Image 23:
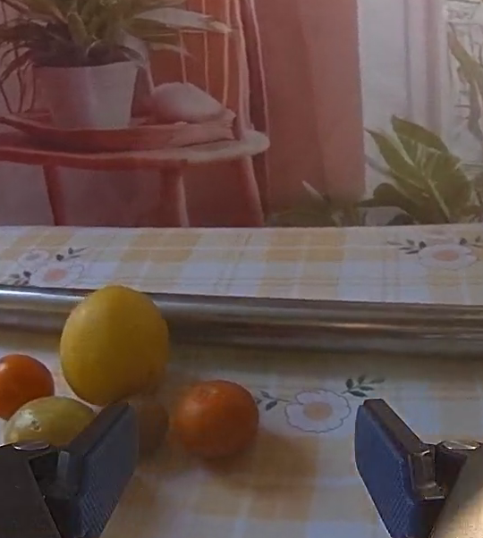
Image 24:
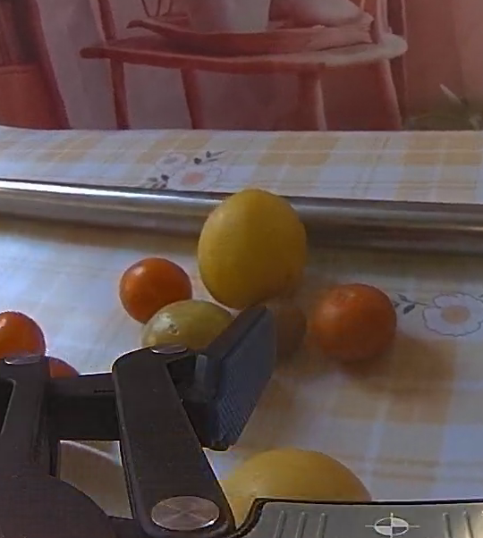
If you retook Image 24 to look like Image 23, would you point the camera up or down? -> up
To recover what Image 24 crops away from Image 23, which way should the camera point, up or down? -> up
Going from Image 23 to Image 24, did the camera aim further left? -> yes
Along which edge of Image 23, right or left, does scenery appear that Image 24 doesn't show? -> right
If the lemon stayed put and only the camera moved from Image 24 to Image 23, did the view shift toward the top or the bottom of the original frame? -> the top
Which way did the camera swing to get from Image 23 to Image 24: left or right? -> left
